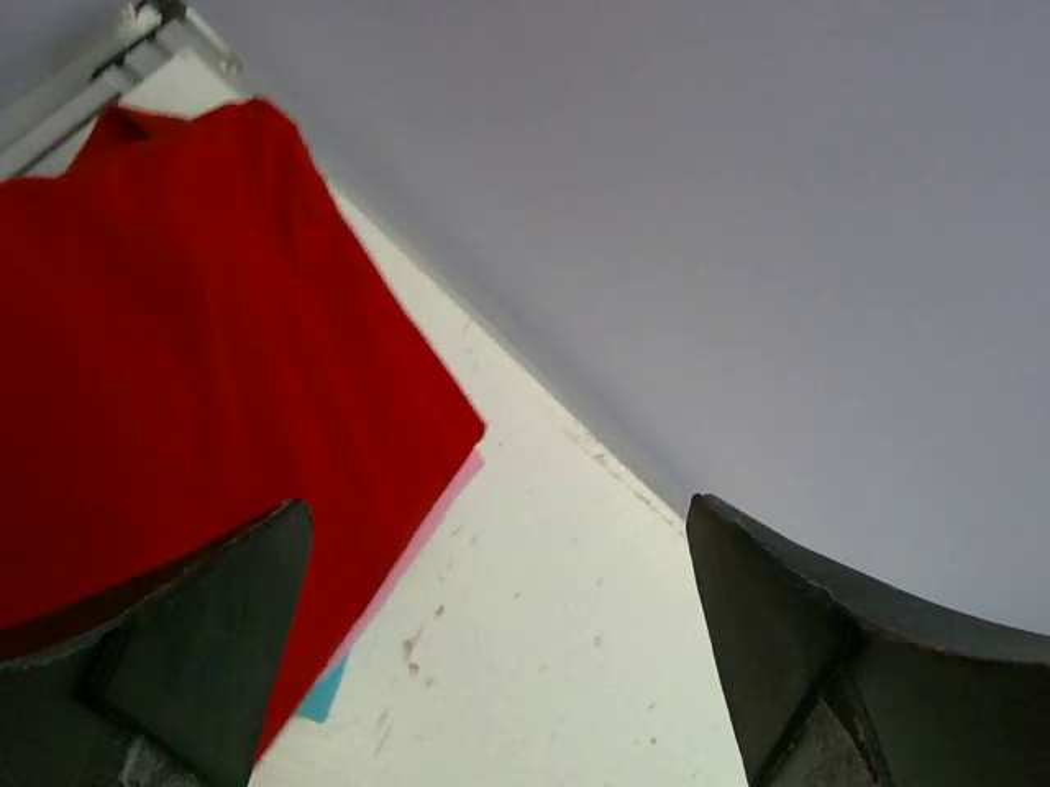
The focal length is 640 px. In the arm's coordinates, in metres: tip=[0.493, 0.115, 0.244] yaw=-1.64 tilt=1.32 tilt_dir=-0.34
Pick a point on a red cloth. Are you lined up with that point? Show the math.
Red cloth: at (214, 356)
Where the gripper would land if lowered straight down: (163, 571)
Offset right in the image ≈ -0.025 m, ignoring height (the point only appears right of the landing spot because of the viewpoint)
Offset up in the image ≈ 0.072 m
Image right, in the arm's axes = (cos(yaw), sin(yaw)) = (cos(-1.64), sin(-1.64)) = (-0.069, -0.998)
Image up, in the arm's axes = (-sin(yaw), cos(yaw)) = (0.998, -0.069)
Move = offset right × image right + offset up × image up = -0.025 × (-0.069, -0.998) + 0.072 × (0.998, -0.069) = (0.074, 0.020) m
Goal = tip + move = (0.493, 0.115) + (0.074, 0.020) = (0.567, 0.135) m
Distance to move = √(0.074² + 0.020²) = 0.077 m
Lined up (within 0.02 m)? 0.077 ≥ 0.02, so no
